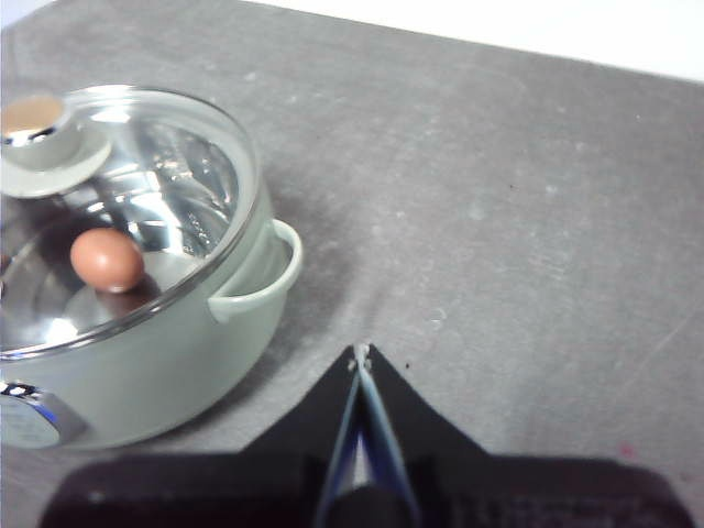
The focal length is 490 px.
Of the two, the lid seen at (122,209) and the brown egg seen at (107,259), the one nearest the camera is the brown egg.
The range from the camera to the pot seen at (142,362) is 0.28 metres.
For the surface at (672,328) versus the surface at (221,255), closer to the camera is the surface at (221,255).
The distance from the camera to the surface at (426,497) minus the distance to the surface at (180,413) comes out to -0.26 metres.
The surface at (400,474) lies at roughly 0.08 metres from the camera.
